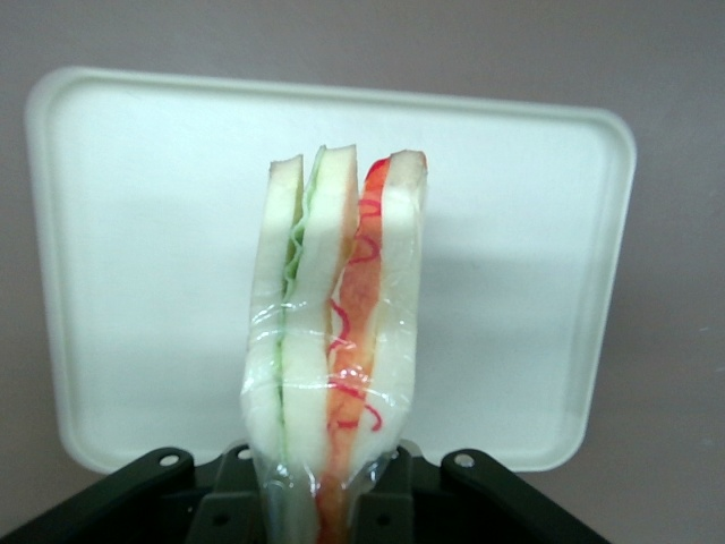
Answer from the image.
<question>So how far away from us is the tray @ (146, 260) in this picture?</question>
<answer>28.4 cm</answer>
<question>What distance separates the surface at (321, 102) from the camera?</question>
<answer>27.2 cm</answer>
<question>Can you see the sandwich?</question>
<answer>yes</answer>
